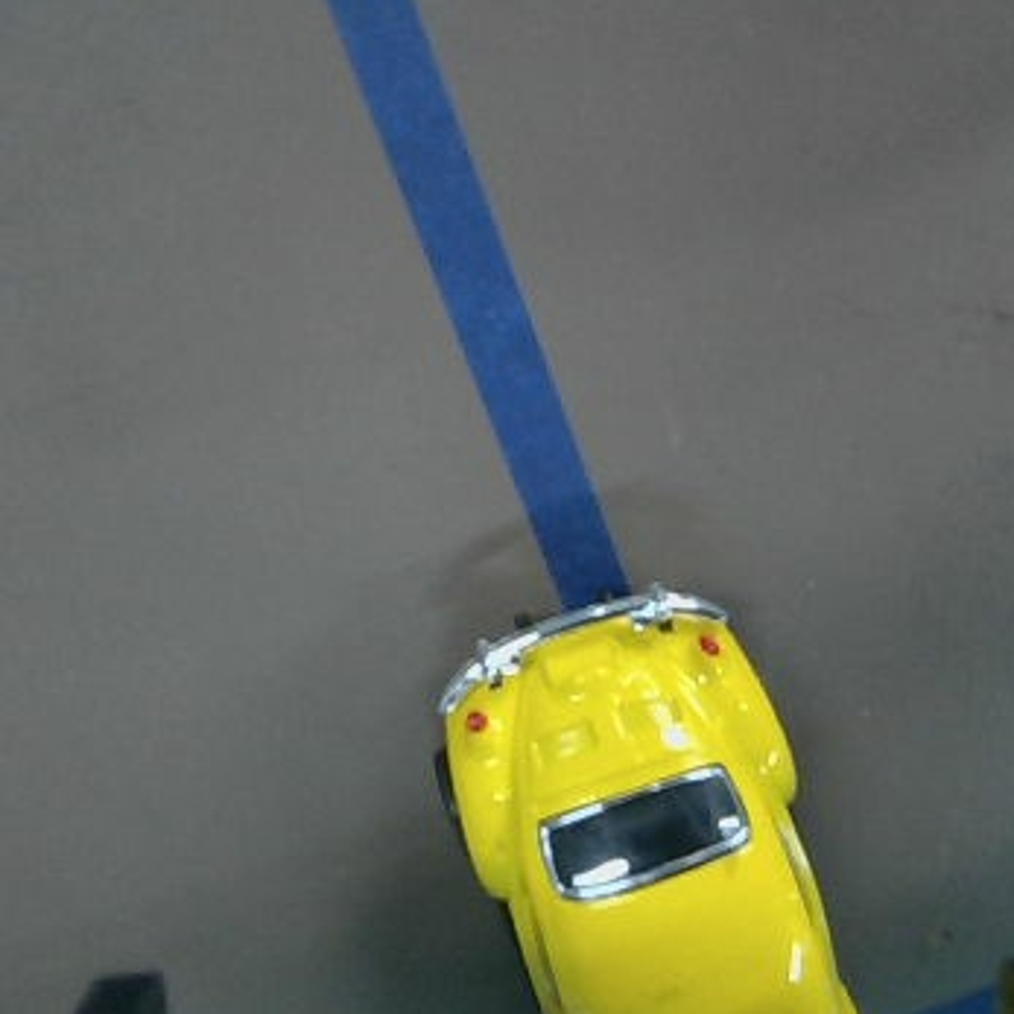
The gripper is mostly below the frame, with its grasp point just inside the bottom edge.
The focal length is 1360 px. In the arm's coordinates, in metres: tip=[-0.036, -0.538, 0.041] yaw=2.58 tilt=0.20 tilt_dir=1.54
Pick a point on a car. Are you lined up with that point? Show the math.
Car: at (615, 767)
Going straight down, the gripper lands at: (557, 938)
Offset right in the image ~ 0.009 m
Offset up in the image ~ 0.018 m
Image right, in the arm's axes = (cos(yaw), sin(yaw)) = (cos(2.58), sin(2.58)) = (-0.846, 0.533)
Image up, in the arm's axes = (-sin(yaw), cos(yaw)) = (-0.533, -0.846)
Move = offset right * image right + offset up * image up = 0.009 * (-0.846, 0.533) + 0.018 * (-0.533, -0.846) = (-0.017, -0.010) m
New position = tip + move = (-0.036, -0.538) + (-0.017, -0.010) = (-0.053, -0.548) m
Distance to move = sqrt((-0.017)**2 + (-0.010)**2) = 0.01972 m
Lined up (within 0.02 m)? 0.01972 < 0.02, so yes
